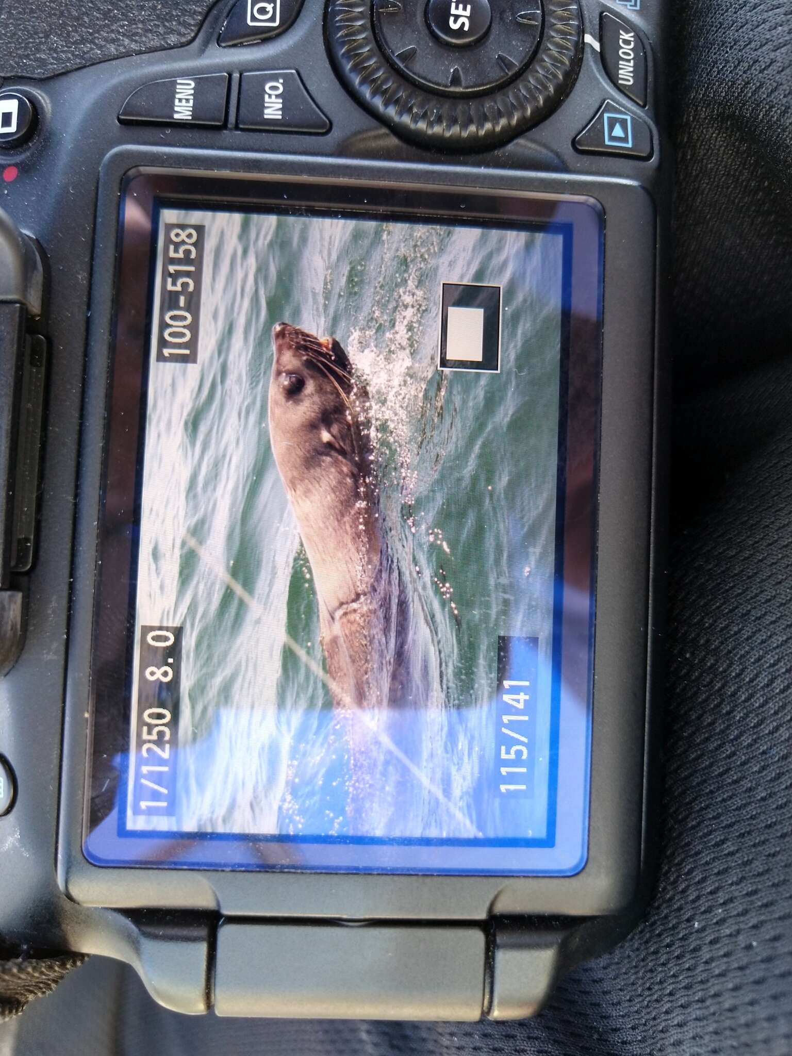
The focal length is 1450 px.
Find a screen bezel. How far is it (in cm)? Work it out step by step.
Position in the image: (132, 438)
Opposite edges: (137, 866), (449, 190)
Size in pixels = √((449 - 137)² + (866 - 190)²) = 745 px
Actual size ≈ 7.3 cm
Distance from the camera = focal length · actual size / size in pixels = 1450 · 7.3 / 745 = 14.2 cm
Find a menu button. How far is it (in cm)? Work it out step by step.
Position in the image: (179, 101)
Opposite edges: (121, 109), (227, 94)
Size in pixels = √((227 - 121)² + (109 - 94)²) = 107 px
Actual size ≈ 1.1 cm
Distance from the camera = focal length · actual size / size in pixels = 1450 · 1.1 / 107 = 14.9 cm
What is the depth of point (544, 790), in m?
0.14
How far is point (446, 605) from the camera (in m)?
0.14
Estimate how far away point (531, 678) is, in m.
0.14
